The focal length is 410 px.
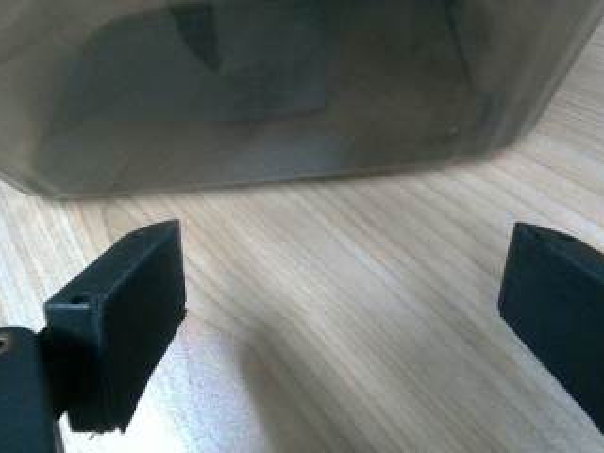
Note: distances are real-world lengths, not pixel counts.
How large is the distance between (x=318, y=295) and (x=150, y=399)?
55 mm

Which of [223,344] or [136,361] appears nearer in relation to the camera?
[136,361]

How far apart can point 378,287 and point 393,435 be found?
3.9 cm

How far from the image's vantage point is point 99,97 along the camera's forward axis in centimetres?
9.1

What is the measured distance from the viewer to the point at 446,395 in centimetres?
10.3

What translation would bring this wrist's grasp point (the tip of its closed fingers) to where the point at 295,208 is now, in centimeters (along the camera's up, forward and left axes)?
(1.3, 2.8, 1.1)

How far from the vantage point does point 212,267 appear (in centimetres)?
13.3

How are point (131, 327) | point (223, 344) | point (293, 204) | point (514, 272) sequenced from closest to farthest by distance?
point (131, 327) < point (514, 272) < point (223, 344) < point (293, 204)

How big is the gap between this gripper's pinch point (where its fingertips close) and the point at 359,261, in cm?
1.7

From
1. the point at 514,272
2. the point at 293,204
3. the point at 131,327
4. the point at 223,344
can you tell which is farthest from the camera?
the point at 293,204

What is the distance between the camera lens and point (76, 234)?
14.9cm

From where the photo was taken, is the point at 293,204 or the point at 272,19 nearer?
the point at 272,19

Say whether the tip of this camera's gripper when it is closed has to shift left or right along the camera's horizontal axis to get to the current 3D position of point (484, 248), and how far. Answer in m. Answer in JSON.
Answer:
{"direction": "right", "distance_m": 0.046}

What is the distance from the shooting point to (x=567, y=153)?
0.134 meters

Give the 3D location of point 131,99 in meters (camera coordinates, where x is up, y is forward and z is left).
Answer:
(0.028, 0.091, 0.038)

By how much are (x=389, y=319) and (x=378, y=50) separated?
0.071 meters

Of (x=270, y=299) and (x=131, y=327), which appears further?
(x=270, y=299)

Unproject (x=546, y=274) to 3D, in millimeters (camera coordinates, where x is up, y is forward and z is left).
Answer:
(-10, 81, -49)

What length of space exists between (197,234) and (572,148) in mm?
129

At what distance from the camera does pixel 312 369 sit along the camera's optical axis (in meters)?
0.112

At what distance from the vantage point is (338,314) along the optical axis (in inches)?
4.66

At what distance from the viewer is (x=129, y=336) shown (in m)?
0.070

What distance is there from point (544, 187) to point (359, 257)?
0.063 meters

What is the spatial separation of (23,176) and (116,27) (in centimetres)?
6.9

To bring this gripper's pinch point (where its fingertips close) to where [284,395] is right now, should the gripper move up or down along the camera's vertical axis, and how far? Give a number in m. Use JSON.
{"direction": "down", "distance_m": 0.039}

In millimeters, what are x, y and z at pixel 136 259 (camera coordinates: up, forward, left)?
(-6, 74, 30)

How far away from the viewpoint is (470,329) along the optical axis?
110 mm
